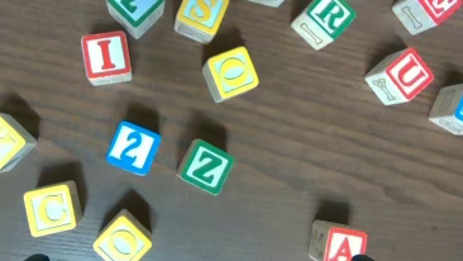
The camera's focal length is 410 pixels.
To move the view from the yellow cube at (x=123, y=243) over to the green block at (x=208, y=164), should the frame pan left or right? Right
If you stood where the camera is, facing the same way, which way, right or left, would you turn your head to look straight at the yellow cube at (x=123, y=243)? Left
